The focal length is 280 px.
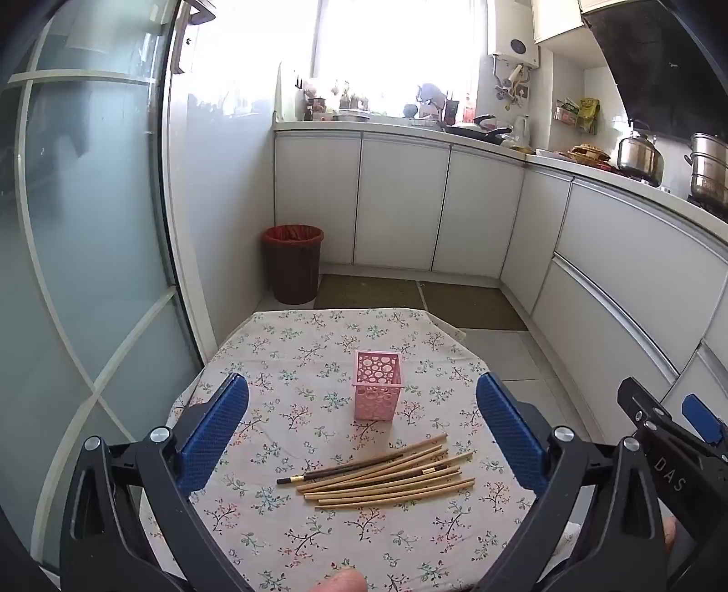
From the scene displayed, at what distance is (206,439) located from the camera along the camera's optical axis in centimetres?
7.5

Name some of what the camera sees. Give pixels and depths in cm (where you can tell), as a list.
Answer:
- glass door (91, 227)
- pink perforated square holder (378, 384): 40.6 cm
- red liner (293, 234)
- floral tablecloth (291, 360): 56.6 cm

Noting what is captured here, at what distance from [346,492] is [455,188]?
4.133ft

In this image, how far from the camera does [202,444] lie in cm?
7.2

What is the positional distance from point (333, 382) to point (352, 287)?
0.881 meters

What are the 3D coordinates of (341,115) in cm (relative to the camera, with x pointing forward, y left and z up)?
(139.5, 13.6, 106.8)

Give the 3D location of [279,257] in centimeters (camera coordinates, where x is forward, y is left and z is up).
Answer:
(110.1, 34.5, 16.4)

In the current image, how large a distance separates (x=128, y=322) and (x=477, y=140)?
1375mm

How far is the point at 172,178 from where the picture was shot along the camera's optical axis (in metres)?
0.353

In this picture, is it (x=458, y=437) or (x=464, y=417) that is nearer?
(x=458, y=437)

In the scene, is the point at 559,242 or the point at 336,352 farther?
the point at 559,242

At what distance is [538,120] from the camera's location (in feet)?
4.152

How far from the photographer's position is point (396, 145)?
110.8cm

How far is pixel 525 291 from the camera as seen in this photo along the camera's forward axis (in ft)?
3.823

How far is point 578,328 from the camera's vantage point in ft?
2.542

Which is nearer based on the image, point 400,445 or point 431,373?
point 400,445

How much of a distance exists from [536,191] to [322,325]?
111.0 cm

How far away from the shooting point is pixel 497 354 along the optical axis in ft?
3.353
